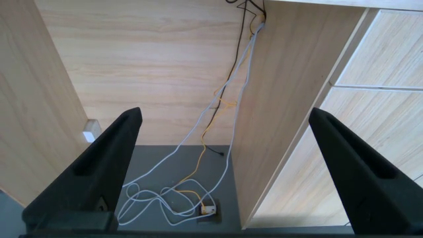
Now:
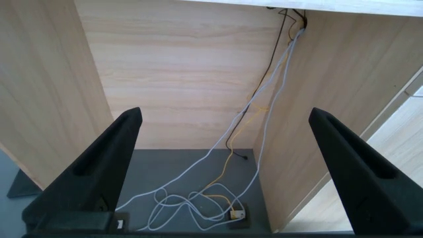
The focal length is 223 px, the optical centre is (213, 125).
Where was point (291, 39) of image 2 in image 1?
[252, 34]
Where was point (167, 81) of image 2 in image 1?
[135, 76]
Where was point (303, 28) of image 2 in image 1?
[263, 22]
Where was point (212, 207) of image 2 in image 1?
[183, 202]
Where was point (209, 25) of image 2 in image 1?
[170, 19]
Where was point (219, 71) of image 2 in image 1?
[185, 66]
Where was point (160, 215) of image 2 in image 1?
[131, 210]
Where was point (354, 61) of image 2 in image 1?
[296, 53]
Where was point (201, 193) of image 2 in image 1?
[174, 188]
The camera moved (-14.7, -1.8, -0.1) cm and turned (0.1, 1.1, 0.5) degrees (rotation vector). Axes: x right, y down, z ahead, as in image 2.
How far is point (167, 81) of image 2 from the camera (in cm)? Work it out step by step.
Same point in image 1: (135, 76)
Lens distortion: small
With the camera's turn undone = (135, 76) rotated by (-0.1, -1.1, -0.5) degrees = (130, 77)
Shift in x = 130 - 167 = -37 px
Pixels from centre = 130 - 213 = -83 px
Depth = (focal length × move right - pixels from centre × move ahead) / shift = (223 × (-14.7) - (-83) × (-0.1)) / (-37) = (-3278.1 - 8.3) / (-37) = -3286.4 / (-37) = 88.8 cm
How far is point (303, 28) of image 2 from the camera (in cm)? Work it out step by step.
Same point in image 1: (263, 22)
Lens distortion: small
With the camera's turn undone = (263, 22) rotated by (-0.1, -1.1, -0.5) degrees = (258, 22)
Shift in x = 258 - 303 = -45 px
Pixels from centre = 258 - 213 = 45 px
Depth = (focal length × move right - pixels from centre × move ahead) / shift = (223 × (-14.7) - 45 × (-0.1)) / (-45) = (-3278.1 - (-4.5)) / (-45) = -3273.6 / (-45) = 72.7 cm
